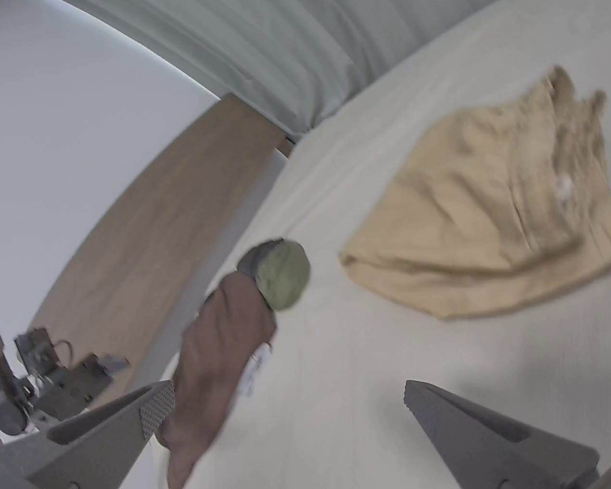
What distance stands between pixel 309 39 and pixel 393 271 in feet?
3.620

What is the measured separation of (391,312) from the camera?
0.769 ft

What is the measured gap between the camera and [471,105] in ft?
1.037

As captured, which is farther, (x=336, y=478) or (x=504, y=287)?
(x=336, y=478)

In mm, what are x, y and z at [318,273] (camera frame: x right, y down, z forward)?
(20, 45, 384)

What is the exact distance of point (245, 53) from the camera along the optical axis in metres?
1.004

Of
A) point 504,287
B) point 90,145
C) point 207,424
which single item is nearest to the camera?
point 504,287

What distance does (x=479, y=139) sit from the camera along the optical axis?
19.5 centimetres

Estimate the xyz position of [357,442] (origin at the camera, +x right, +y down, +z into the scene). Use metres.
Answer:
(0.046, 0.164, 0.171)

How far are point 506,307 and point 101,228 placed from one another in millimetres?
1043

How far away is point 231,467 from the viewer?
0.797 ft

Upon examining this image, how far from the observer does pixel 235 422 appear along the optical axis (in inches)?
11.92

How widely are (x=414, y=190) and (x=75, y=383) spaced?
1.433 feet

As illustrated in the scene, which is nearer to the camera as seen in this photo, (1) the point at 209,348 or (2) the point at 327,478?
(2) the point at 327,478

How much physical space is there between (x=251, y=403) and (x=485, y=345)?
30.0 centimetres

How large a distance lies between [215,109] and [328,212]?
101.2 centimetres

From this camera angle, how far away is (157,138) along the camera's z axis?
975mm

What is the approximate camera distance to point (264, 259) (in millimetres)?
482

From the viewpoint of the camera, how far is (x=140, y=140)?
3.055 ft

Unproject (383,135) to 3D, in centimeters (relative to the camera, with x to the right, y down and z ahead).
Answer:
(16.8, -23.2, 50.2)

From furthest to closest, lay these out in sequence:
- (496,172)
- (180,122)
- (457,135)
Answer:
(180,122), (457,135), (496,172)

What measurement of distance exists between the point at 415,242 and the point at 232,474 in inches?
13.70

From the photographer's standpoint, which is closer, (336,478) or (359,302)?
(336,478)
